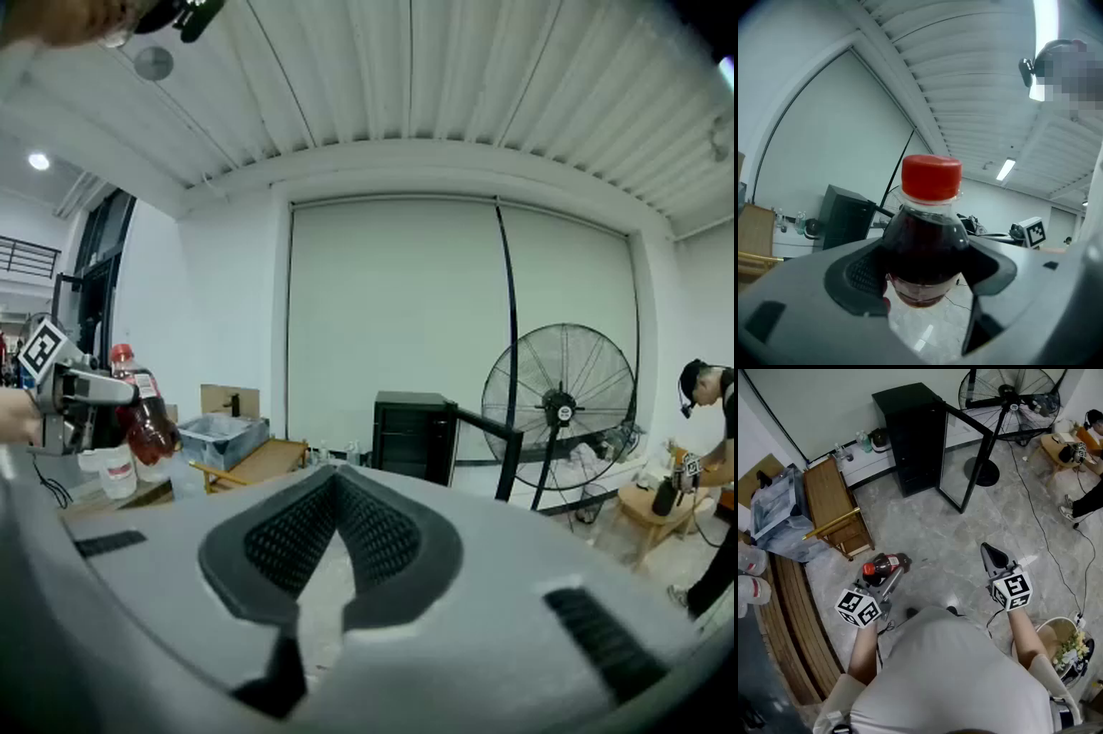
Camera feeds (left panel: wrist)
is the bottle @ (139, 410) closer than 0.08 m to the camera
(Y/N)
N
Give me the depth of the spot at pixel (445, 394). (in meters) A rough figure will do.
1.59 m
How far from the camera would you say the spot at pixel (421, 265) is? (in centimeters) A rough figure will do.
157 cm
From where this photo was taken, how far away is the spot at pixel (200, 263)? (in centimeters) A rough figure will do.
149 cm
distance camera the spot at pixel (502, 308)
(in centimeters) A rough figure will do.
153 cm
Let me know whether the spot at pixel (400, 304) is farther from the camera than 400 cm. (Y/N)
N
